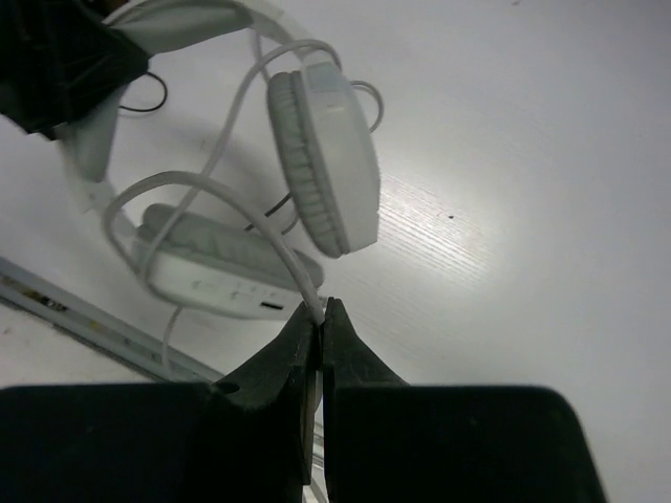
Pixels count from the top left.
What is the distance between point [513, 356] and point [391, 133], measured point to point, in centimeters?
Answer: 26 centimeters
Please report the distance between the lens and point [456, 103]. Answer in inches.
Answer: 18 inches from the camera.
